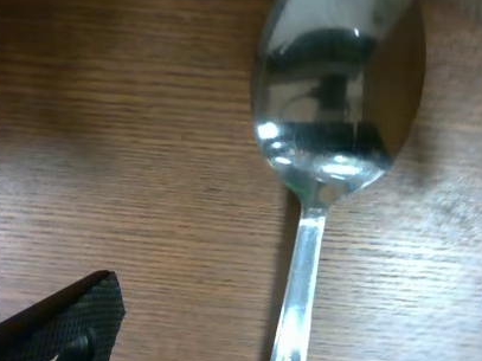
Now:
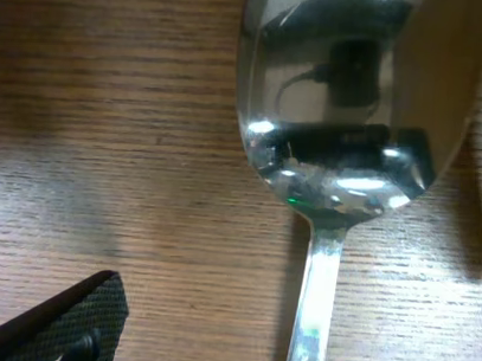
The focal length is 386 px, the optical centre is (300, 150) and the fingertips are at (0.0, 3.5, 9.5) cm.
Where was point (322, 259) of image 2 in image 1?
[308, 233]
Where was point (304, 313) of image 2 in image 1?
[293, 286]
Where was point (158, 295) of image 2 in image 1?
[171, 270]
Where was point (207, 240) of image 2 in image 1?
[217, 221]
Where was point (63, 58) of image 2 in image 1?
[116, 71]
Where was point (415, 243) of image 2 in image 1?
[383, 224]
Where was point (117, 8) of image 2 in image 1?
[162, 36]
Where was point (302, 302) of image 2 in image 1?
[291, 276]
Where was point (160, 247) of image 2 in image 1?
[177, 227]
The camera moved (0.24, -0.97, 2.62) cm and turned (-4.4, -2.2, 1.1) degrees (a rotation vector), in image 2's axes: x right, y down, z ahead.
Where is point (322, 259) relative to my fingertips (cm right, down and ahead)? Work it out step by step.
In image 1: (308, 233)
Lens distortion: small
Without the rotation = (308, 233) rotated by (4.4, 2.2, -1.1) degrees = (324, 202)
Shift in y = 202 - 259 = -57 px
Pixels from centre = 202 - 150 = 52 px
Depth = (focal length * move down - pixels from centre * move ahead) / shift = (386 * (-0.97) - 52 * 2.62) / (-57) = (-374.42 - 136.24) / (-57) = -510.66 / (-57) = 9.0 cm
Right of the camera = (x - centre x) * depth / focal length = (322 - 300) * 9.0 / 386 = 0.5 cm
Down from the camera = (y - centre y) * depth / focal length = (259 - 150) * 9.0 / 386 = 2.5 cm
Offset = (right, down, depth) - fingertips = (0.5, 2.5, 9.0) - (0.0, 3.5, 9.5) = (0.5, -1.0, -0.5) cm
Between the fingers? maybe
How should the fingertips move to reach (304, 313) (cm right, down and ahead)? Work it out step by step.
In image 1: (293, 286)
Lens distortion: small
Without the rotation = (293, 286) rotated by (4.4, 2.2, -1.1) degrees = (310, 253)
Shift in y = 253 - 313 = -60 px
Pixels from centre = 253 - 150 = 103 px
Depth = (focal length * move down - pixels from centre * move ahead) / shift = (386 * (-0.97) - 103 * 2.62) / (-60) = (-374.42 - 269.86) / (-60) = -644.28 / (-60) = 10.7 cm
Right of the camera = (x - centre x) * depth / focal length = (304 - 300) * 10.7 / 386 = 0.1 cm
Down from the camera = (y - centre y) * depth / focal length = (313 - 150) * 10.7 / 386 = 4.5 cm
Offset = (right, down, depth) - fingertips = (0.1, 4.5, 10.7) - (0.0, 3.5, 9.5) = (0.1, 1.0, 1.2) cm
Between the fingers? maybe
